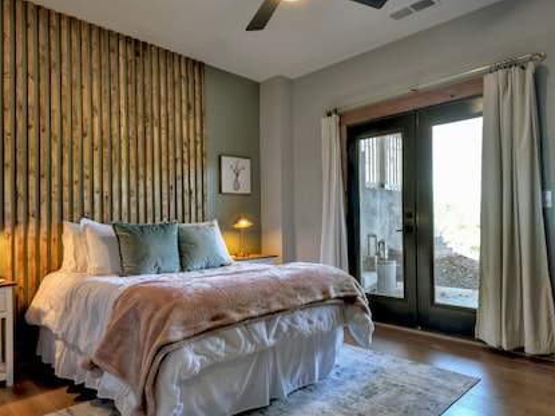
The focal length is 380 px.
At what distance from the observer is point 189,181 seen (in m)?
4.17

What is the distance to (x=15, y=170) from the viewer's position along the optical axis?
3.08 meters

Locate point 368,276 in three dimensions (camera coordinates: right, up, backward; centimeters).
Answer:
(100, -74, -409)

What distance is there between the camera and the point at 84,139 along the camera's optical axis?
344 cm

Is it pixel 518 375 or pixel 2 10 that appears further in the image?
pixel 2 10

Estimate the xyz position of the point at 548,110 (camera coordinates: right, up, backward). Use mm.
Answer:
(2063, 741, -2773)

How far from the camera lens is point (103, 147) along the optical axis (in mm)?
3542

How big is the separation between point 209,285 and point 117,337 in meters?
0.51

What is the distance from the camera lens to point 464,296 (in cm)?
331

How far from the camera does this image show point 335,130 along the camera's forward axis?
4.18 metres

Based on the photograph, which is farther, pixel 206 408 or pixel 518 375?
pixel 518 375

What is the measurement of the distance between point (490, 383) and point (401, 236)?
1588mm

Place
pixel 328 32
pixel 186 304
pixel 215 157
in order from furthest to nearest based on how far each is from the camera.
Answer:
pixel 215 157, pixel 328 32, pixel 186 304

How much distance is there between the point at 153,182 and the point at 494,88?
3.18 metres

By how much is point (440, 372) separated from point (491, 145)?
179 centimetres

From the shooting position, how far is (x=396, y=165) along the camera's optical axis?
380cm

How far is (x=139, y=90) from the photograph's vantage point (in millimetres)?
3797

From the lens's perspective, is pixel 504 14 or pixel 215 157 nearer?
pixel 504 14

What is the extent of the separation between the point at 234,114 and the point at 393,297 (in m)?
2.78

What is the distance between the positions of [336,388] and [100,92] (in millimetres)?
3146

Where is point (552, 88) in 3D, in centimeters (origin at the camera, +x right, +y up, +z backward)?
(208, 90, -275)

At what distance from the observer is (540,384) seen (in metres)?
2.37

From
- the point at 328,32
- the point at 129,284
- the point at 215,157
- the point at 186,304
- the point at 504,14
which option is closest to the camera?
the point at 186,304
